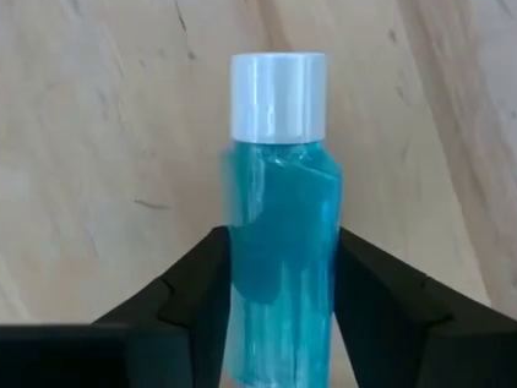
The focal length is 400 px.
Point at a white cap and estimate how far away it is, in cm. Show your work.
Location: (276, 94)
Opposite edges: (278, 53), (278, 143)
Apparent size = 143 - 53 = 90 px
Actual size ≈ 2.0 cm
Depth = focal length * actual size / apparent size = 400 * 2.0 / 90 = 8.9 cm
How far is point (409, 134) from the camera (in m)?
0.14
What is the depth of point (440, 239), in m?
0.14
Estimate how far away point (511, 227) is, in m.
0.14
